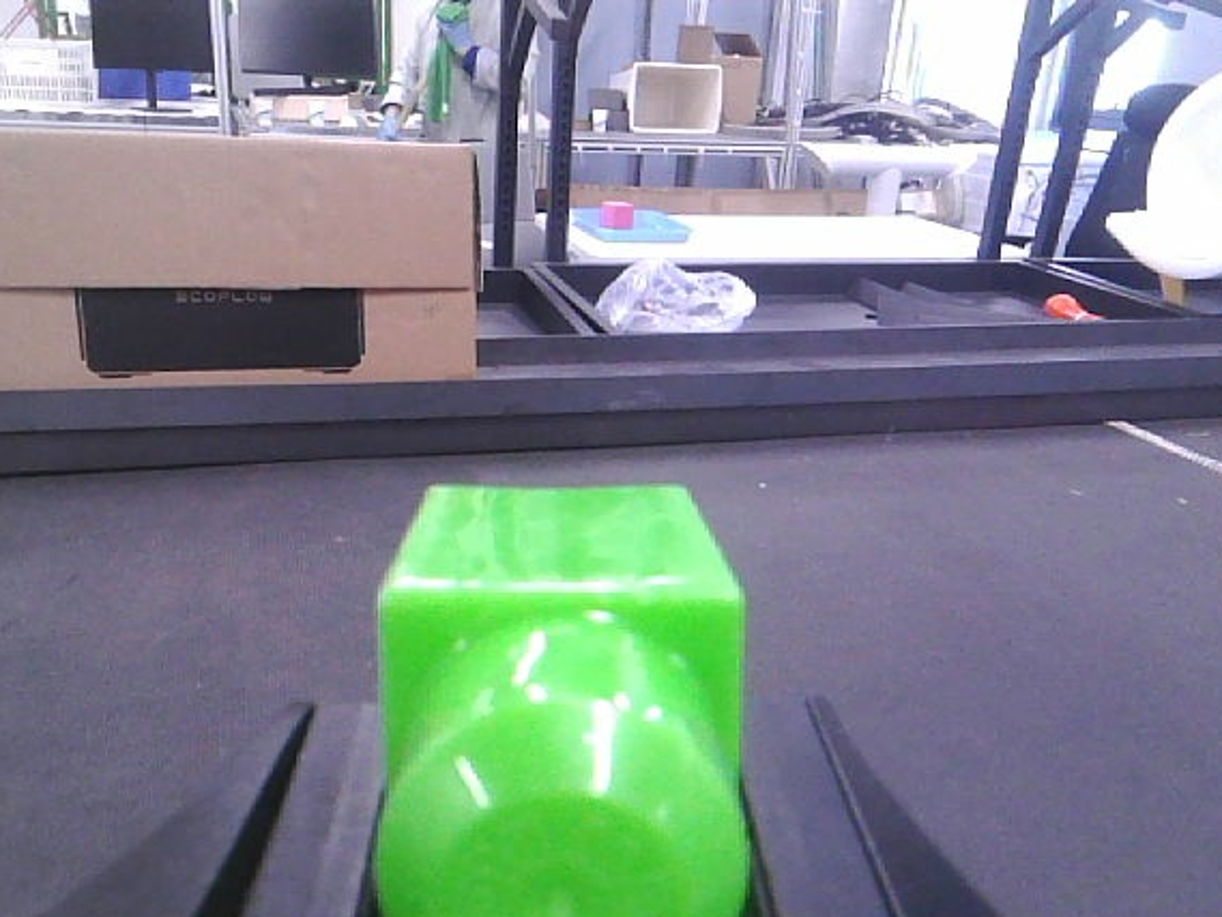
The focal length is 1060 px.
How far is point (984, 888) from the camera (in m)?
0.52
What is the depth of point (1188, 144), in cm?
176.6
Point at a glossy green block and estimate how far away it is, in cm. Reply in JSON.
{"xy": [561, 647], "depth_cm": 9.0}
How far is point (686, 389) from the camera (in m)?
1.03
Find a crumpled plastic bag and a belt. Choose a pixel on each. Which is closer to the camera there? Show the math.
Crumpled plastic bag: pixel (673, 297), depth ≈ 175.2 cm
Belt: pixel (995, 604), depth ≈ 78.5 cm
Comparison: 78.5 < 175.2
Answer: belt
